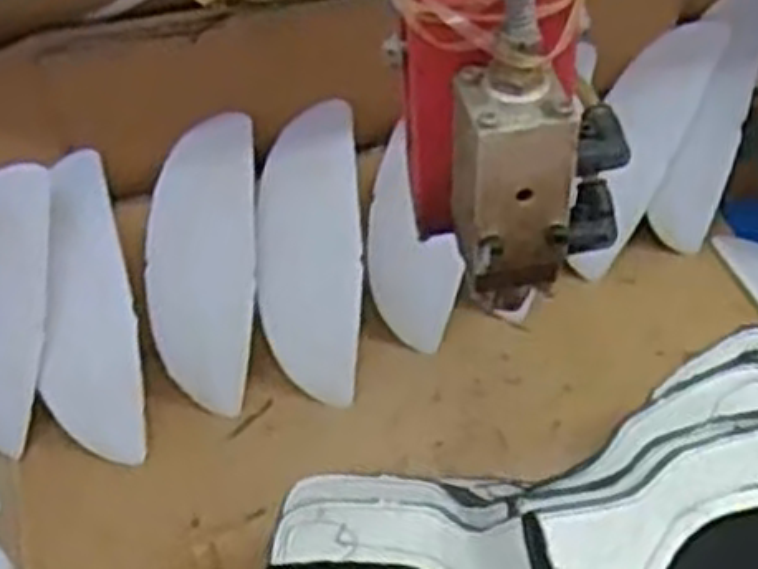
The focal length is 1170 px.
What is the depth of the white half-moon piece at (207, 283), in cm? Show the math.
Endpoints: (217, 114), (215, 414)
True size: about 19.0 cm
Size in pixels = sqrt((217 - 215)^2 + (414 - 114)^2) = 300 px
Depth = focal length * true size / size in pixels = 1170 * 19.0 / 300 = 74.1 cm
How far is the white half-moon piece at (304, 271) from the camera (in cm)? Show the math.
Endpoints: (321, 101), (321, 402)
True size: about 19.5 cm
Size in pixels = 402 - 101 = 301 px
Depth = focal length * true size / size in pixels = 1170 * 19.5 / 301 = 75.8 cm
